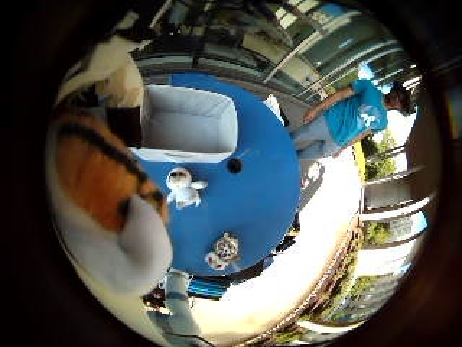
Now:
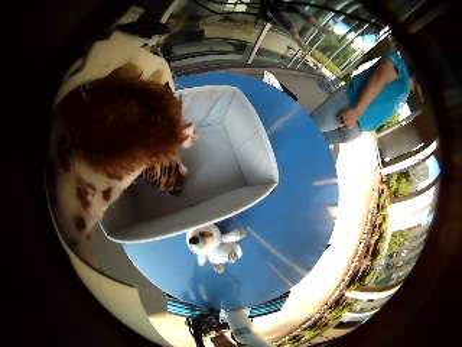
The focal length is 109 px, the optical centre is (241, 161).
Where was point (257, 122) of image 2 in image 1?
[235, 120]
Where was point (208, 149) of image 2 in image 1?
[203, 130]
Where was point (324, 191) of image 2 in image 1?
[281, 195]
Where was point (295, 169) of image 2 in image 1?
[259, 167]
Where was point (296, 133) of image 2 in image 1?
[270, 144]
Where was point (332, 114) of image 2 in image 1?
[311, 142]
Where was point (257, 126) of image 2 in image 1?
[233, 122]
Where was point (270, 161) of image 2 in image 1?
[233, 141]
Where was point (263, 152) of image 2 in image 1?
[232, 136]
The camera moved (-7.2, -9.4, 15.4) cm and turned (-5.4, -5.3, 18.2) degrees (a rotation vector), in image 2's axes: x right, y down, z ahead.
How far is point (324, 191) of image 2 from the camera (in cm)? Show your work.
Same point in image 1: (281, 195)
Lens distortion: too large to triangulate
Depth by eye ≈ 44.8 cm
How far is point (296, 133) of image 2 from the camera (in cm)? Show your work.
Same point in image 1: (270, 144)
Lens distortion: too large to triangulate
Depth by eye ≈ 47.1 cm
